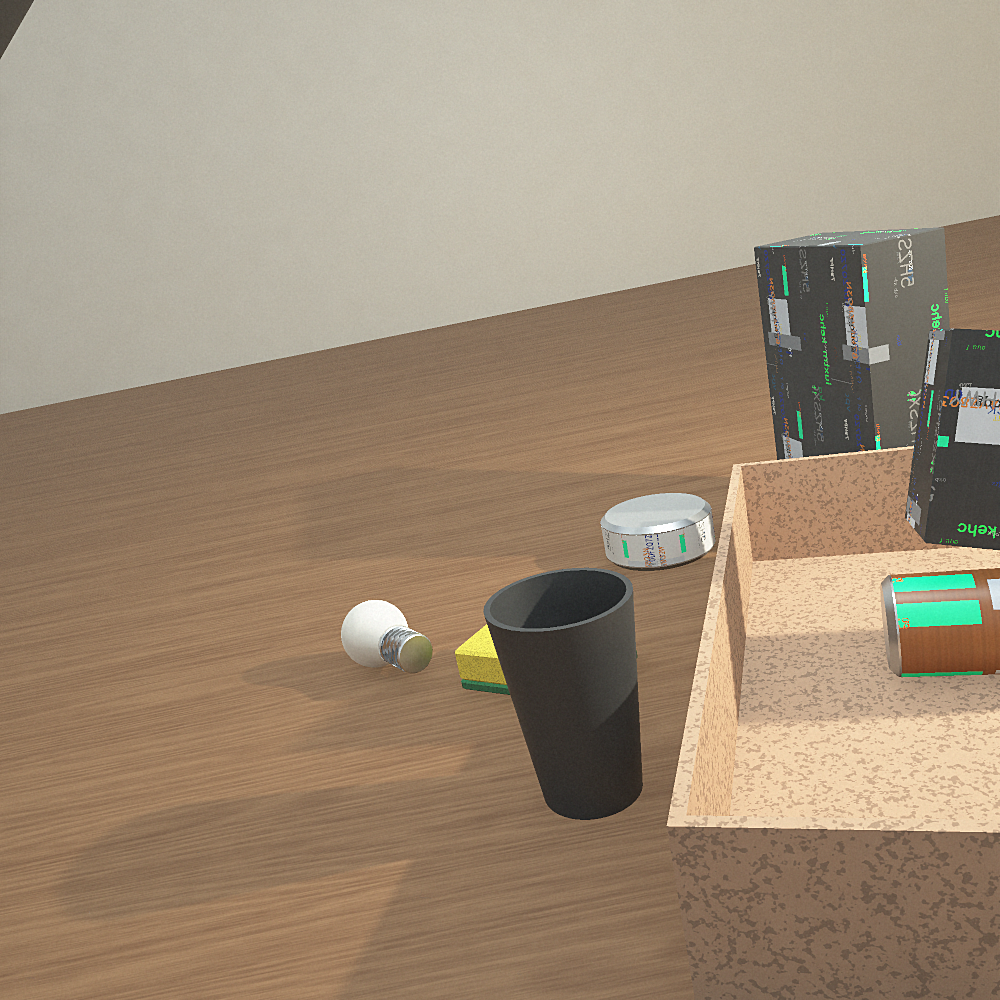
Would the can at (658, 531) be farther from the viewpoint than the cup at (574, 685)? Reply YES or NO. YES
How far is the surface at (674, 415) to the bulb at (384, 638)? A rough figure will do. ~66 cm
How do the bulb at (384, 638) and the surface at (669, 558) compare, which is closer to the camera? the bulb at (384, 638)
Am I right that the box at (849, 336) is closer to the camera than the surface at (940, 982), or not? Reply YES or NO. NO
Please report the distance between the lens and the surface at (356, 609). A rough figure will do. ~62 cm
